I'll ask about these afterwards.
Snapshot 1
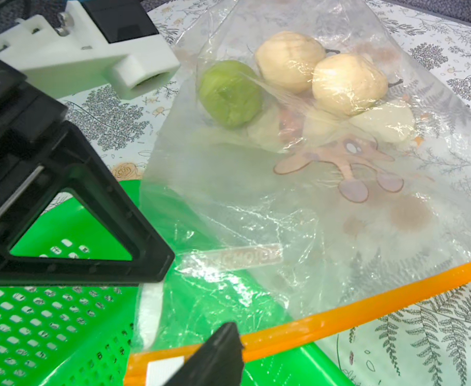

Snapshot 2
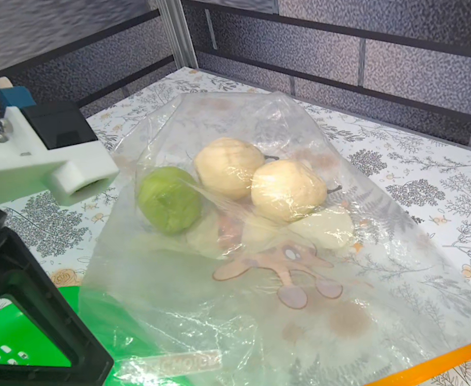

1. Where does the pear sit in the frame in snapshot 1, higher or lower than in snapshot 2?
Higher
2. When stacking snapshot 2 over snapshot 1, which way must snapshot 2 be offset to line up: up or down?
Up
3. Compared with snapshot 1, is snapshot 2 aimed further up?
Yes
